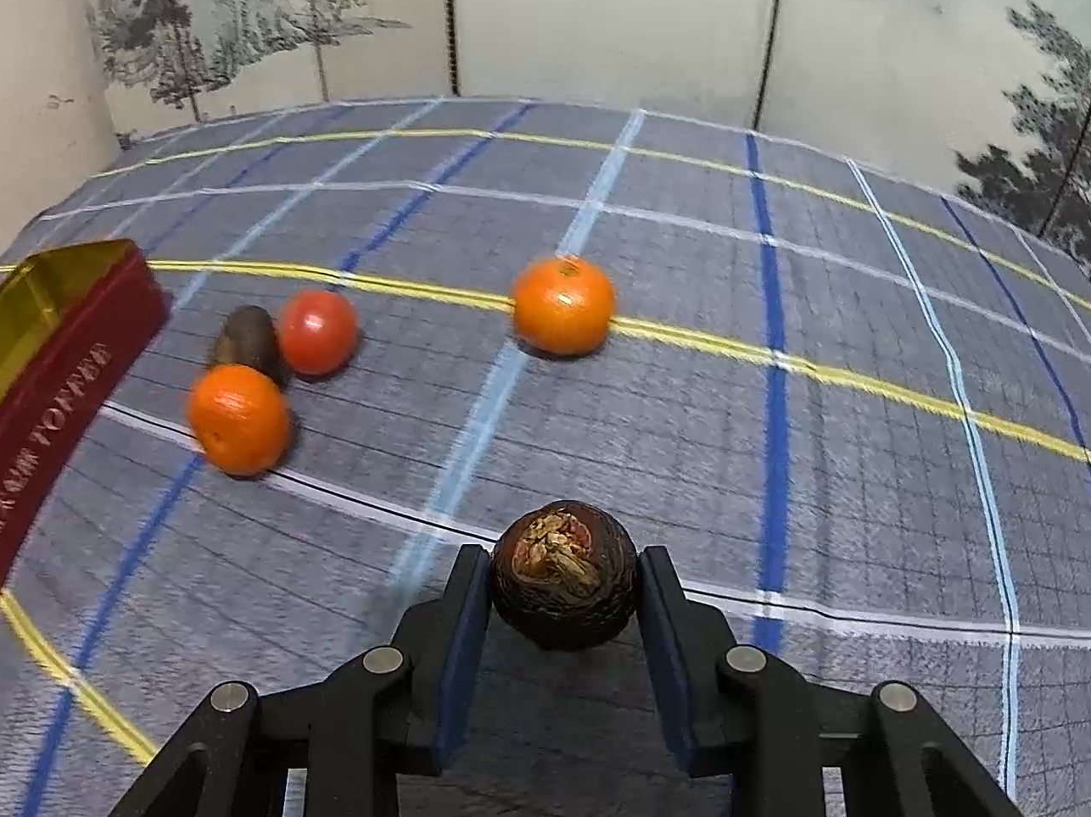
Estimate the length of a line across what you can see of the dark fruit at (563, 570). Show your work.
Actual size ≈ 3.3 cm
Edges: (563, 501), (563, 649)
Size in pixels = 649 - 501 = 148 px
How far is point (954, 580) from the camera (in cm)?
14.0
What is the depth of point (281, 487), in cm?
16.1
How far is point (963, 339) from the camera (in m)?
0.23
